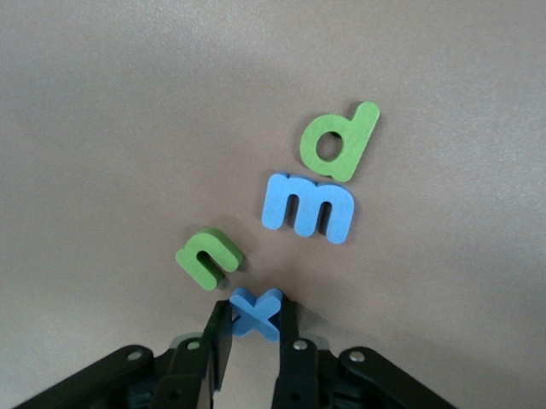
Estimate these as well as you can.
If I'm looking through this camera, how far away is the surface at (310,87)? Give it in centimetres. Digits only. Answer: 13.1
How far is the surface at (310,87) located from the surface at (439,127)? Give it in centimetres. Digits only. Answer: 5.3
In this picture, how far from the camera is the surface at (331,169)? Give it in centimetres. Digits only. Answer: 13.0
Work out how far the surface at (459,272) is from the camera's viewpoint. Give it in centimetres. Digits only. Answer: 13.9
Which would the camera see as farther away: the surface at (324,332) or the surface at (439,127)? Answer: surface at (324,332)
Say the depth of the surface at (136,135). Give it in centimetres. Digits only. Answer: 14.7
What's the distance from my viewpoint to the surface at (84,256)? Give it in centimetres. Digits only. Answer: 16.6
